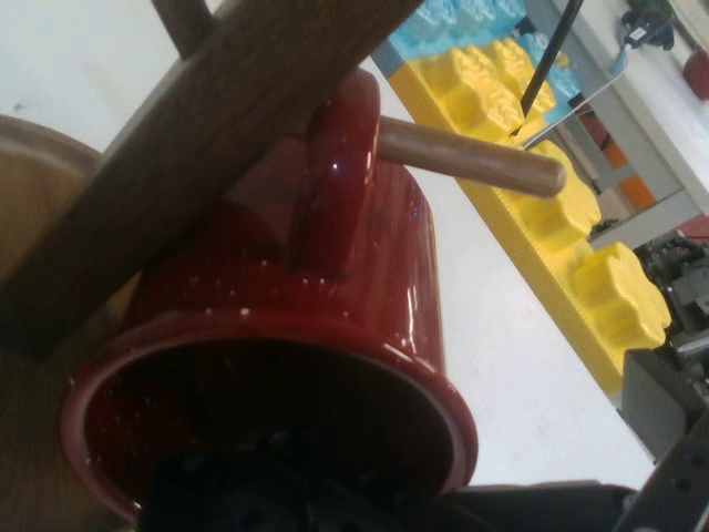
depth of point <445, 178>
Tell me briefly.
Approximately 50.2 cm.

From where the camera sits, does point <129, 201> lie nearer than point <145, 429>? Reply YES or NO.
YES.

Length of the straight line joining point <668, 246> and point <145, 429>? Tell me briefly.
~222.0 cm

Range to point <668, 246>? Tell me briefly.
It's about 214.6 cm away.

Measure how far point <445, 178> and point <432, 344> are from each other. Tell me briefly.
About 35.8 cm.

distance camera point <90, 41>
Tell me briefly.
About 32.3 cm.

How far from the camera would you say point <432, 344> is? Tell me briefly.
The depth is 15.8 cm.

